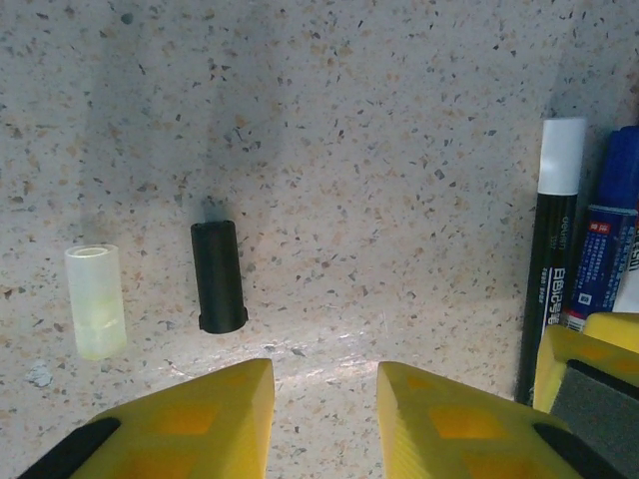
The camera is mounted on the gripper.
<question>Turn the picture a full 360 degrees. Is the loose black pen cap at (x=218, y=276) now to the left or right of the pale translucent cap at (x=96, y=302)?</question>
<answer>Right.</answer>
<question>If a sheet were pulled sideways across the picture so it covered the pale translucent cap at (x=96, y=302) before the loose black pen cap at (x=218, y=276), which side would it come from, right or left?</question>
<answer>Left.</answer>
